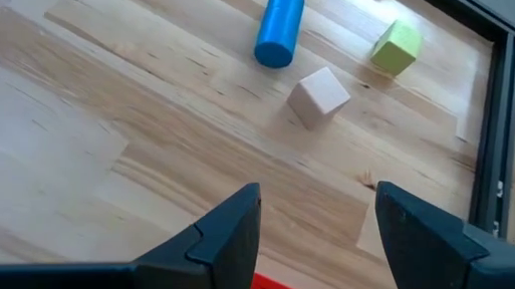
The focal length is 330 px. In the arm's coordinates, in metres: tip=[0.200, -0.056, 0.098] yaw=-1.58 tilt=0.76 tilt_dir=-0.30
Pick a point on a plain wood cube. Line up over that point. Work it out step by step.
Plain wood cube: at (317, 98)
Where the gripper would land: (261, 229)
Offset right in the image ~ 0.031 m
Offset up in the image ~ 0.087 m
Image right, in the arm's axes = (cos(yaw), sin(yaw)) = (cos(-1.58), sin(-1.58)) = (-0.009, -1.000)
Image up, in the arm's axes = (-sin(yaw), cos(yaw)) = (1.000, -0.009)
Move = offset right * image right + offset up * image up = 0.031 * (-0.009, -1.000) + 0.087 * (1.000, -0.009) = (0.087, -0.032) m
Goal = tip + move = (0.200, -0.056) + (0.087, -0.032) = (0.287, -0.088) m
Length of the move = sqrt(0.087**2 + (-0.032)**2) = 0.093 m
Lined up before the move (within 0.02 m)? 0.093 >= 0.02, so no
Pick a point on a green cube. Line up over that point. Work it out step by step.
Green cube: at (397, 48)
Where the gripper would land: (261, 229)
Offset right in the image ~ 0.106 m
Offset up in the image ~ 0.150 m
Image right, in the arm's axes = (cos(yaw), sin(yaw)) = (cos(-1.58), sin(-1.58)) = (-0.009, -1.000)
Image up, in the arm's axes = (-sin(yaw), cos(yaw)) = (1.000, -0.009)
Move = offset right * image right + offset up * image up = 0.106 * (-0.009, -1.000) + 0.150 * (1.000, -0.009) = (0.149, -0.107) m
Goal = tip + move = (0.200, -0.056) + (0.149, -0.107) = (0.349, -0.163) m
Length of the move = sqrt(0.149**2 + (-0.107)**2) = 0.183 m
Lined up before the move (within 0.02 m)? 0.183 >= 0.02, so no
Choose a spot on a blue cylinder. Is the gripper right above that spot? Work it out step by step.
Blue cylinder: at (279, 25)
Where the gripper would land: (261, 229)
Offset right in the image ~ 0.003 m
Offset up in the image ~ 0.146 m
Image right, in the arm's axes = (cos(yaw), sin(yaw)) = (cos(-1.58), sin(-1.58)) = (-0.009, -1.000)
Image up, in the arm's axes = (-sin(yaw), cos(yaw)) = (1.000, -0.009)
Move = offset right * image right + offset up * image up = 0.003 * (-0.009, -1.000) + 0.146 * (1.000, -0.009) = (0.146, -0.004) m
Goal = tip + move = (0.200, -0.056) + (0.146, -0.004) = (0.346, -0.060) m
Length of the move = sqrt(0.146**2 + (-0.004)**2) = 0.146 m
Lined up (within 0.02 m)? 0.146 >= 0.02, so no
